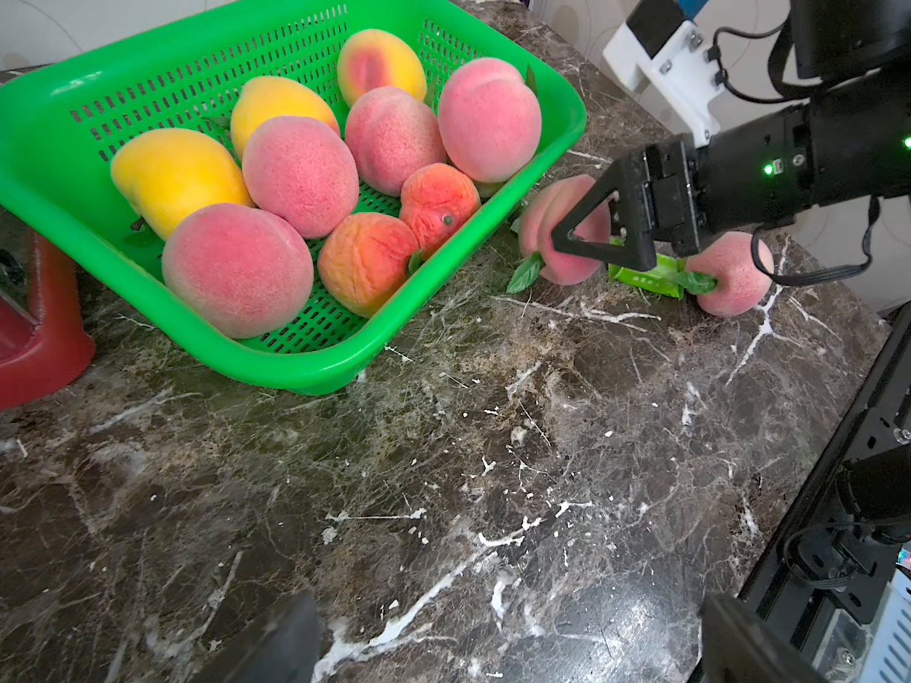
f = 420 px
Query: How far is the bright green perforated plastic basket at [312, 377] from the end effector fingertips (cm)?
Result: 16 cm.
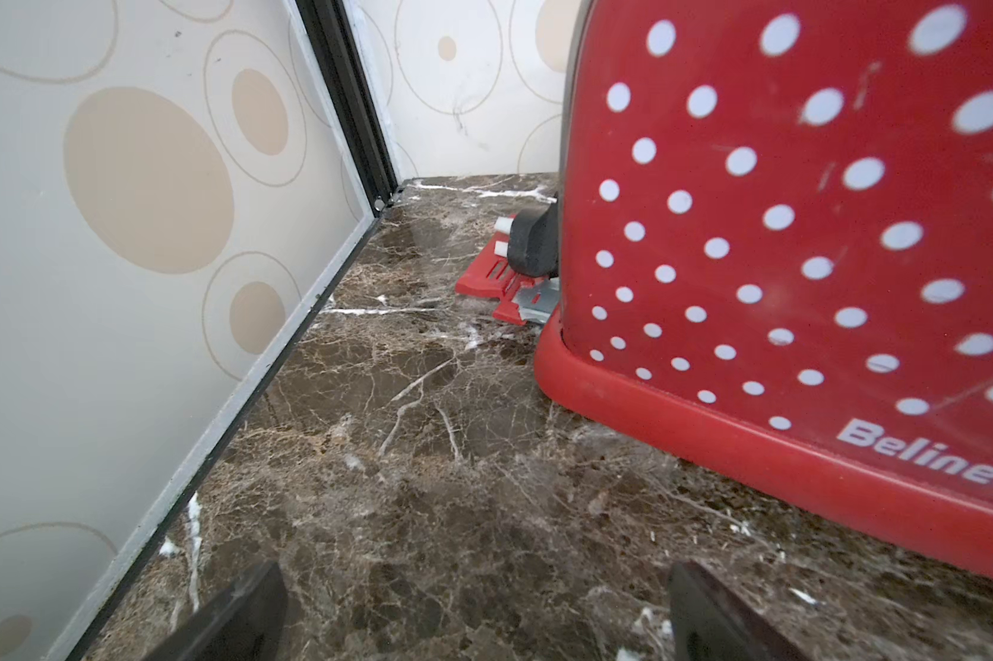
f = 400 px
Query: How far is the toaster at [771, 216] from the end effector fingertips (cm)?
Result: 11 cm.
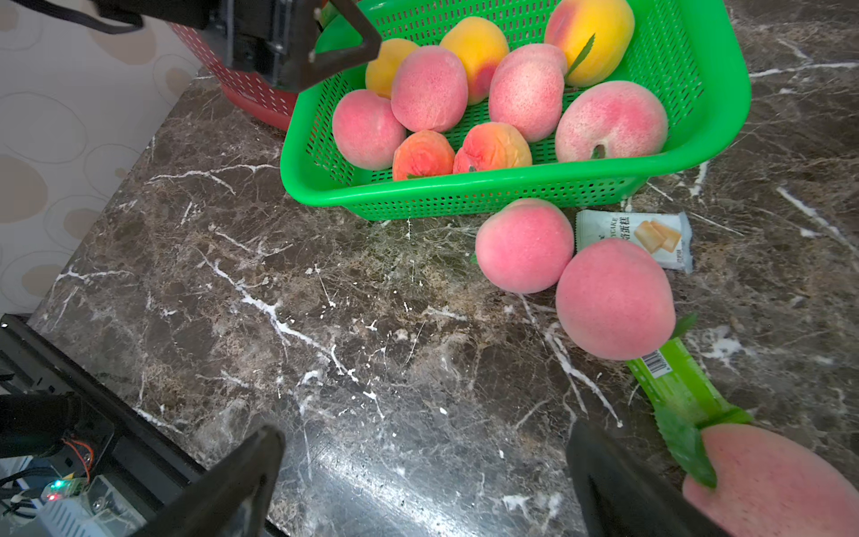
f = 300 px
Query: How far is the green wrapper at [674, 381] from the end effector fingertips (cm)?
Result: 22 cm.
